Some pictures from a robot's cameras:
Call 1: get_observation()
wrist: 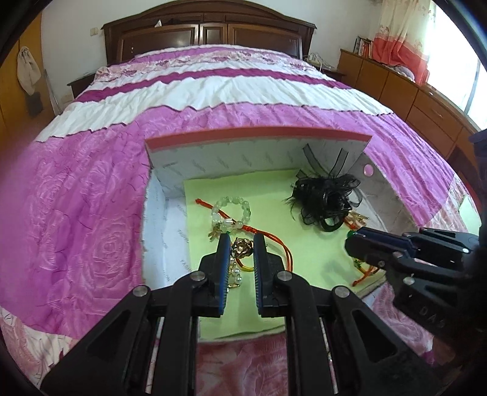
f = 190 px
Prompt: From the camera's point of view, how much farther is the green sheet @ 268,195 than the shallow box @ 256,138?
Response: 4.4 cm

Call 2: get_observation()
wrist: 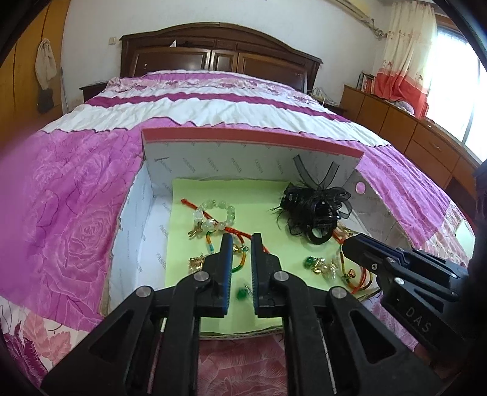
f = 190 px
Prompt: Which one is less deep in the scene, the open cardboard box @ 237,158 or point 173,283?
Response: point 173,283

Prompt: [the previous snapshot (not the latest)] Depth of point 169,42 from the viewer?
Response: 110.2 cm

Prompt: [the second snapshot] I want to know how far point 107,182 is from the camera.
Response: 20.0 cm

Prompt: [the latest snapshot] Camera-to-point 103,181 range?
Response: 20.0 cm

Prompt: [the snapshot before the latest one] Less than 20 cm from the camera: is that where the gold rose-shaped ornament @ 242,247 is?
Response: yes

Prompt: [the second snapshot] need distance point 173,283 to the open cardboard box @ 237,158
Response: 13.8 cm

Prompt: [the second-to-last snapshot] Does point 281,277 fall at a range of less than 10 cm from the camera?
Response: yes

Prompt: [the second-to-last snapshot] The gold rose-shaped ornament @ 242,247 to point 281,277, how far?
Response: 5.5 cm

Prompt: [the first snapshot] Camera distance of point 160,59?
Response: 91.6 cm

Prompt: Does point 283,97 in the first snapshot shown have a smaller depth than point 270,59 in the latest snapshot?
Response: yes

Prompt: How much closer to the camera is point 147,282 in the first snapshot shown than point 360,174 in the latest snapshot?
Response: 11.2 cm

